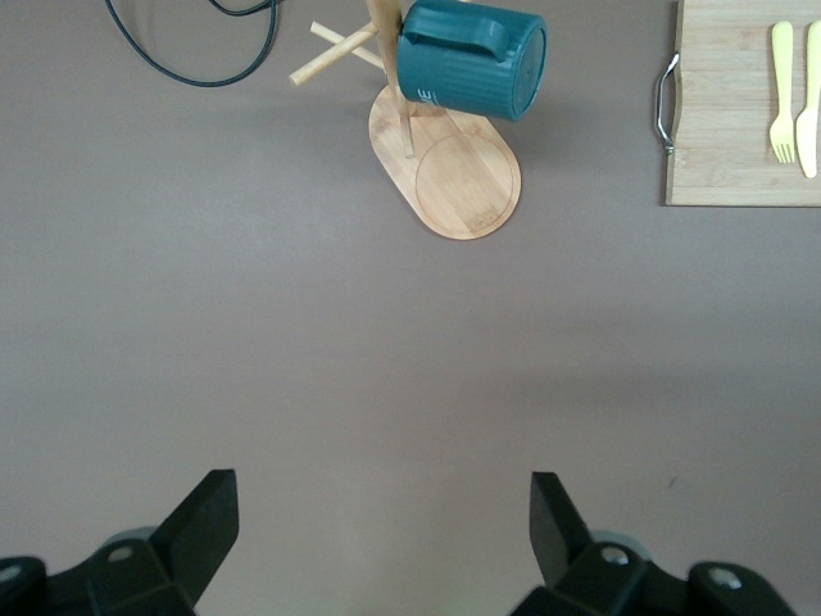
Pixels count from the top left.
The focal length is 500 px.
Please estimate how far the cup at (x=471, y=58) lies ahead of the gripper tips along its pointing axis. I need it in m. 0.210 metres
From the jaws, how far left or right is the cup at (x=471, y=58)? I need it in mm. 51 millimetres right
